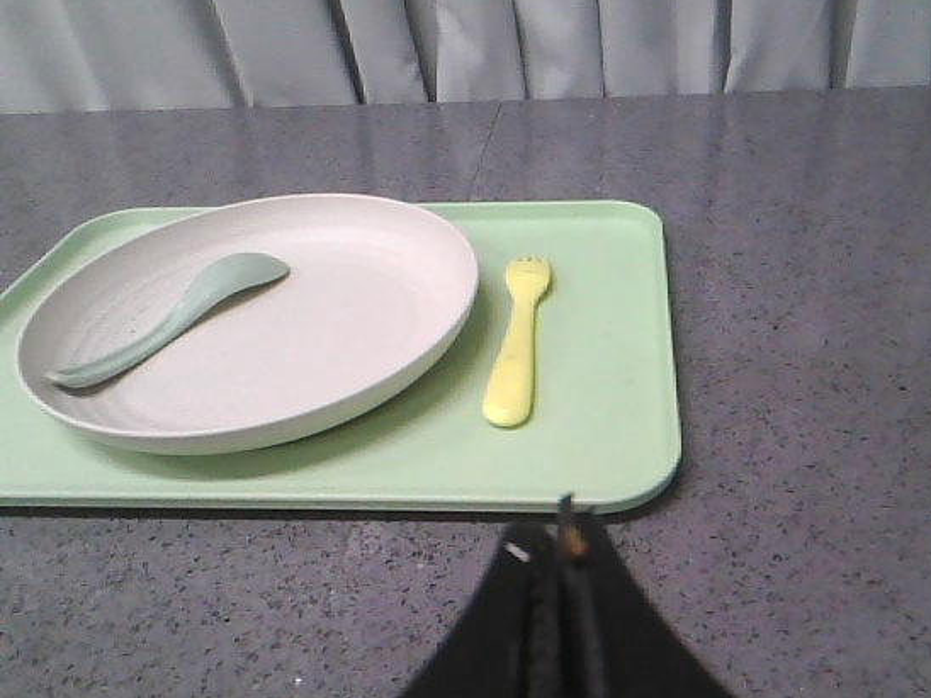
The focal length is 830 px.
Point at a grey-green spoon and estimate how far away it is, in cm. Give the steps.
Position in the image: (172, 316)
Opposite edges: (57, 385), (271, 256)
Apparent span = √((271 − 57)² + (385 − 256)²) = 250 px
Real span ≈ 13.5 cm
Distance = focal length × real span ÷ apparent span = 830 × 13.5 ÷ 250 = 44.8 cm
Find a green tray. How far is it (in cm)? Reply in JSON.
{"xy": [595, 428], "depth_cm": 37.2}
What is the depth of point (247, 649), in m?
0.293
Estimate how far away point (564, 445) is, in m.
0.364
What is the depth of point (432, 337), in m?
0.428
